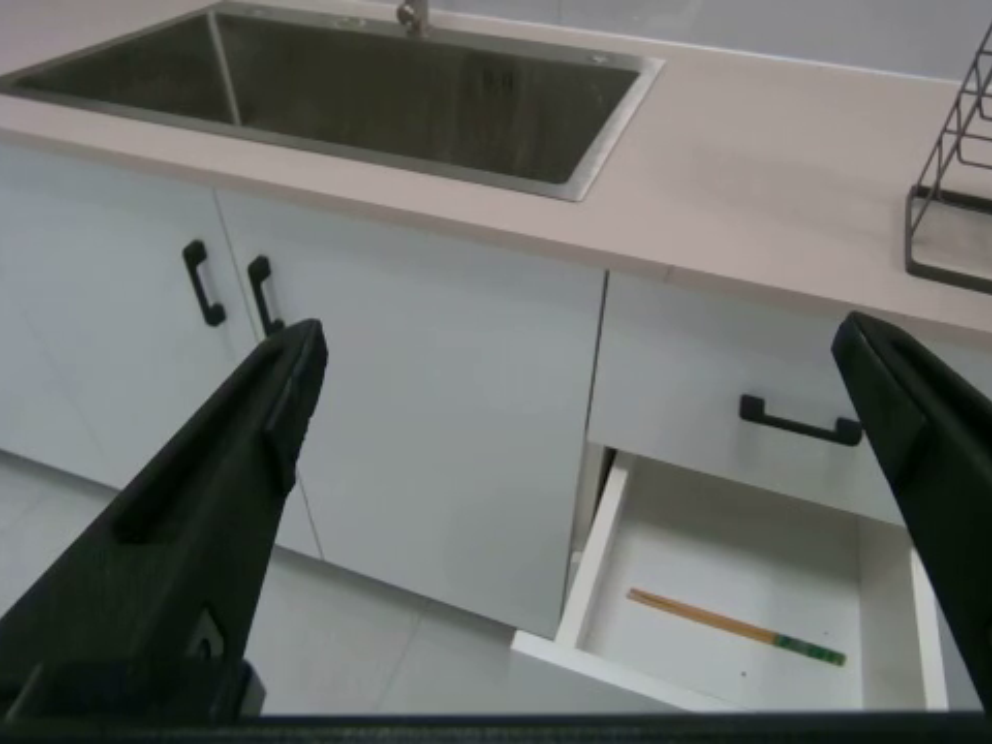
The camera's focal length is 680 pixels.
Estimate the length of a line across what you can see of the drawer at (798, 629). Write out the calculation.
True size ≈ 32.6 cm
Edges: (579, 570), (940, 668)
Size in pixels = √((940 − 579)² + (668 − 570)²) = 374 px
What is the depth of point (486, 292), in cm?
61.7
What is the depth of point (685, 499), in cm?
86.5
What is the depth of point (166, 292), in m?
0.75
